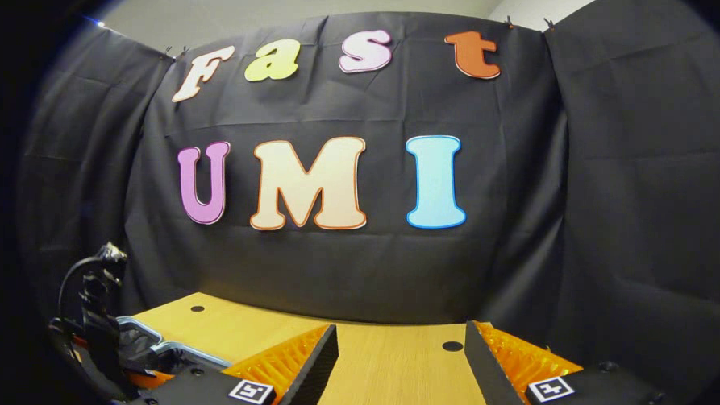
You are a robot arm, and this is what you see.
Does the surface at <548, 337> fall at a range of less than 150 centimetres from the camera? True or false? true
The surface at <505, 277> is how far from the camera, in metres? 0.709 metres
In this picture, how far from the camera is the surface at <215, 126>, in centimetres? 82.8 centimetres
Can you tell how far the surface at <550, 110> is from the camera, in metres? 0.698 metres
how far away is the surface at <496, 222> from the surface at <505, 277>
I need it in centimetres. 21.9 centimetres
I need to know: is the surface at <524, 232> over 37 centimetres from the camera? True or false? true
